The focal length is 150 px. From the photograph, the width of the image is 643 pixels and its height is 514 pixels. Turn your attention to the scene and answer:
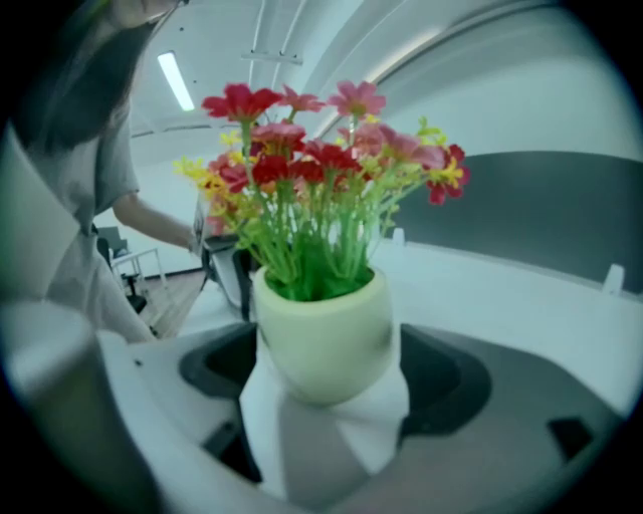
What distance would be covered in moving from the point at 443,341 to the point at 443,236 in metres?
0.43

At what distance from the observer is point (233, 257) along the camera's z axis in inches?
6.18

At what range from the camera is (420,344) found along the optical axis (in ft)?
0.19

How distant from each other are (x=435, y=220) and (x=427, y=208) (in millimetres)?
43

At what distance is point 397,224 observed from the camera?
0.50 meters

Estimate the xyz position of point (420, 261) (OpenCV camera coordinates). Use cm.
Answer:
(24.0, 1.8, 33.7)

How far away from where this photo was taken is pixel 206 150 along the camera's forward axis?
8.422ft

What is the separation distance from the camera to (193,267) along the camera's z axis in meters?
2.90

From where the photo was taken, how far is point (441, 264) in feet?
0.98

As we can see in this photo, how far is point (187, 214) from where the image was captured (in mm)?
2441

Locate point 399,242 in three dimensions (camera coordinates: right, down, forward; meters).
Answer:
(0.266, -0.042, 0.498)

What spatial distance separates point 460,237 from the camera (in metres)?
0.32

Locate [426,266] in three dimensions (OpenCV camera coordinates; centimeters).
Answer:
(23.2, 2.8, 30.3)

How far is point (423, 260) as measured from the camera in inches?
13.41

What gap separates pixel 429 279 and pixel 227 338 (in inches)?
12.06

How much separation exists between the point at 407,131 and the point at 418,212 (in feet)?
1.89
